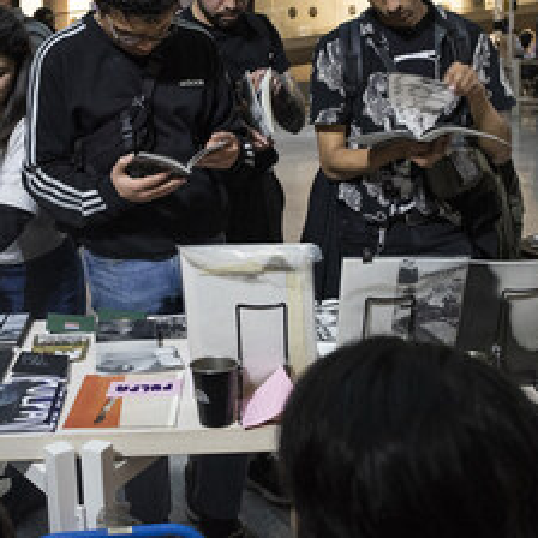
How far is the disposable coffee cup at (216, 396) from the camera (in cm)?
181.4
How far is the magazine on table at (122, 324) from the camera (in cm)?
236.5
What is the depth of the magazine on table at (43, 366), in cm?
216.0
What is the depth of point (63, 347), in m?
2.303
